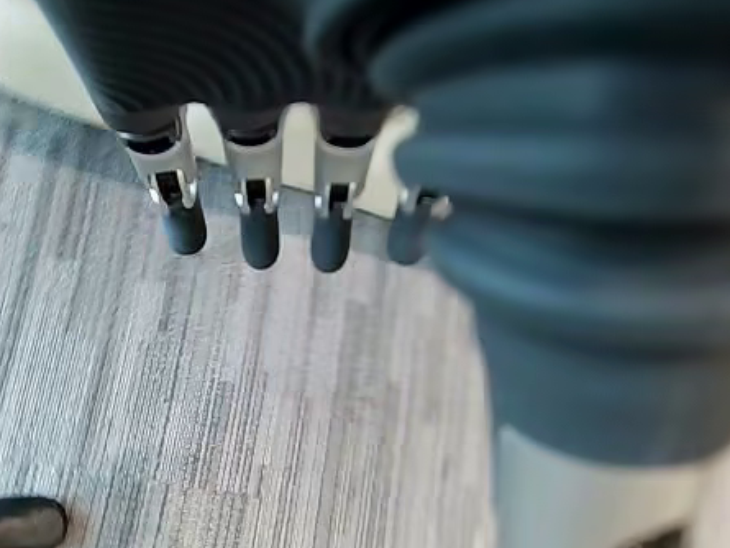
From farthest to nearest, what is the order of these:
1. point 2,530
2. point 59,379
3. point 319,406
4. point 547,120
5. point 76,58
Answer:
1. point 319,406
2. point 59,379
3. point 2,530
4. point 76,58
5. point 547,120

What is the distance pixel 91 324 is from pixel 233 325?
0.15m

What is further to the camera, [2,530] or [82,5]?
[2,530]

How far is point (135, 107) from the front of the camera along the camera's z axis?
89 millimetres

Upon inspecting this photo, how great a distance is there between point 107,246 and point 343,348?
0.990 ft

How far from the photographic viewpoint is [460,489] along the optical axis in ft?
2.23

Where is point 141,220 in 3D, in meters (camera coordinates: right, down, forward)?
(-0.258, -0.060, 0.595)

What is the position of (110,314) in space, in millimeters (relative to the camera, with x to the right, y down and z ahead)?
(-285, 45, 561)

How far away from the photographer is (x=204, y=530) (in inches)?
21.51

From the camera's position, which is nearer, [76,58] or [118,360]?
[76,58]

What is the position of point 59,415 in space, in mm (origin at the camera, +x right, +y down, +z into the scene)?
(-327, 151, 520)

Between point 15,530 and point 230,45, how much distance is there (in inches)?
22.67

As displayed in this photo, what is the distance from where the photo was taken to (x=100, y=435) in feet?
1.74

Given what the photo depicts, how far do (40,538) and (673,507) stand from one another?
594 millimetres

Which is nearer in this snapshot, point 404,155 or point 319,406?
point 404,155

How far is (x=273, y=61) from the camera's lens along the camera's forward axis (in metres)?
0.08

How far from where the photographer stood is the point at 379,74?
0.06 meters

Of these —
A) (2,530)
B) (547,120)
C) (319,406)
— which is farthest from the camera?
(319,406)

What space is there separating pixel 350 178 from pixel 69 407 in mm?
514

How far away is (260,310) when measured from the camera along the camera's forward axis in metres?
0.62

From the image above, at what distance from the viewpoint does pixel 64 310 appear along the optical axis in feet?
1.79

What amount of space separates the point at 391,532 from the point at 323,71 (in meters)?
0.67

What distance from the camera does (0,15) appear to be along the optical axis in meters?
0.45
